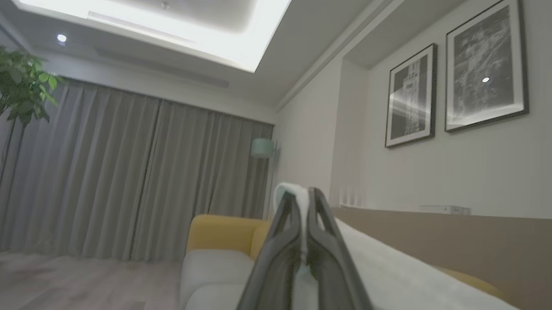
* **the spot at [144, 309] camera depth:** 6.2 ft
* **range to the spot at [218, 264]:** 6.5 ft
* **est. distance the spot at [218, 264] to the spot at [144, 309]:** 1.9 ft
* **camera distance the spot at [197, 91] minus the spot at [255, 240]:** 3.9 ft
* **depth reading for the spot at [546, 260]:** 2.2 ft
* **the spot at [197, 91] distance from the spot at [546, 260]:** 12.7 ft
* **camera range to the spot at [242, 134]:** 13.1 ft
